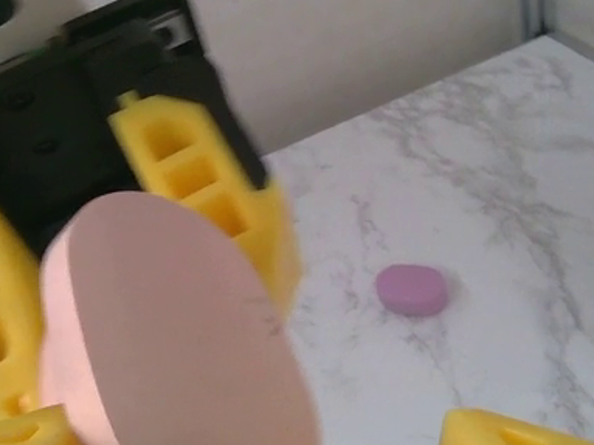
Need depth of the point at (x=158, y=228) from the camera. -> 9.9 centimetres
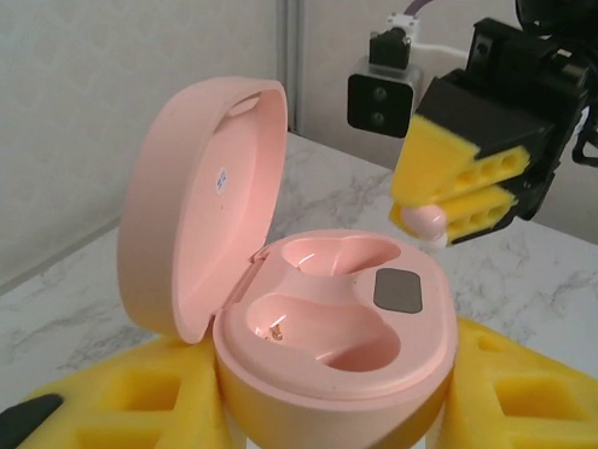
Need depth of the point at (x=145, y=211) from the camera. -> 6.7 centimetres
